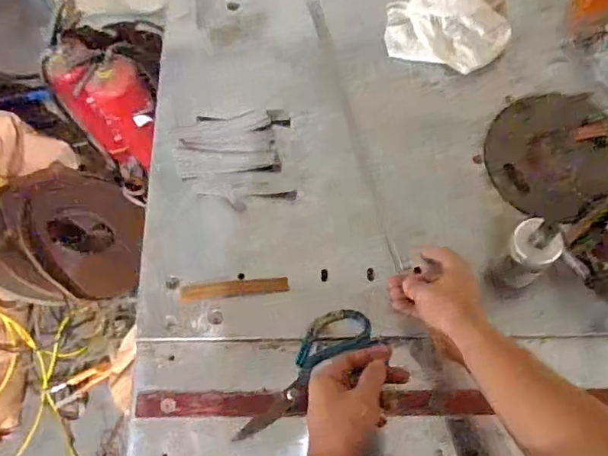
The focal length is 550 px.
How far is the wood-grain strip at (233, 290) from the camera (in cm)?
70.7
